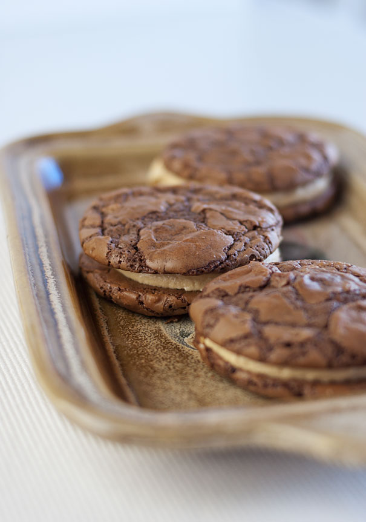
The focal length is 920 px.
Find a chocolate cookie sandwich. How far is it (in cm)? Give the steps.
Location: (172, 242)
Opposite edges: (81, 262), (281, 218)
Span in pixels = √((281 − 81)² + (262 − 218)²) = 205 px
True span ≈ 7.2 cm
Distance from the camera = focal length × true span ÷ span in pixels = 920 × 7.2 ÷ 205 = 32.3 cm
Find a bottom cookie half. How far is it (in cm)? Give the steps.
Location: (133, 291)
Opposite edges: (80, 269), (187, 310)
Span in pixels = √((187 − 80)² + (310 − 269)²) = 115 px
True span ≈ 4.0 cm
Distance from the camera = focal length × true span ÷ span in pixels = 920 × 4.0 ÷ 115 = 32.0 cm
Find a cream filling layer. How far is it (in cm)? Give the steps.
Location: (274, 196)
Opposite edges: (147, 174), (322, 192)
Span in pixels = √((322 − 147)² + (192 − 174)²) = 176 px
True span ≈ 7.4 cm
Distance from the camera = focal length × true span ÷ span in pixels = 920 × 7.4 ÷ 176 = 38.7 cm
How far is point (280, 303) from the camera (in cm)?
27.8
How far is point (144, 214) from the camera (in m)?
0.333
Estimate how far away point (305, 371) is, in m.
0.268
